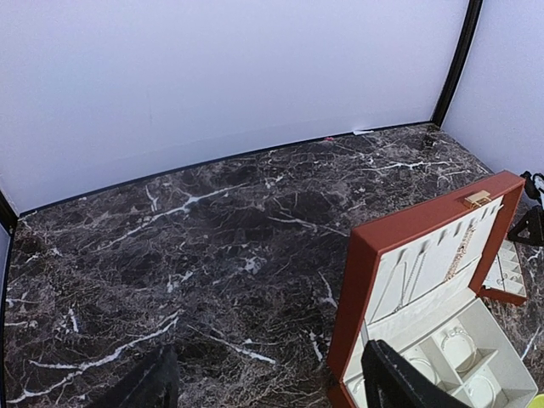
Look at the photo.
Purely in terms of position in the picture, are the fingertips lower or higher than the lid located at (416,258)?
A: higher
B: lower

B

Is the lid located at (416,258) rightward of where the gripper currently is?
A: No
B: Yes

B

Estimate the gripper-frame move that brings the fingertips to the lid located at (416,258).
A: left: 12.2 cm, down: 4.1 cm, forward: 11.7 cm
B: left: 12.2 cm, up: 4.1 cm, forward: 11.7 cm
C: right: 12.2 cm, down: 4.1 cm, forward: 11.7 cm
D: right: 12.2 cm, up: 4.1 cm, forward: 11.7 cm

C

